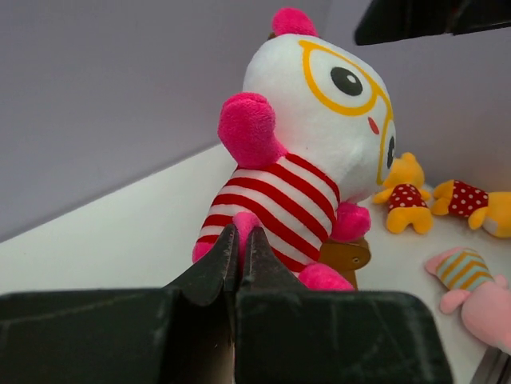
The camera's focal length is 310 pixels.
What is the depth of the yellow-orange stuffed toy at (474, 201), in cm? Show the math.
Actual size ≈ 8.7 cm
Edge pixels: (469, 226), (478, 188)
Size in pixels = √((478 - 469)² + (226 - 188)²) = 39 px
Distance = focal length · actual size / size in pixels = 310 · 8.7 / 39 = 69.2 cm
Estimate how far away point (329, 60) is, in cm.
18.5
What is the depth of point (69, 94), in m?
0.51
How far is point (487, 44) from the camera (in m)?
0.62
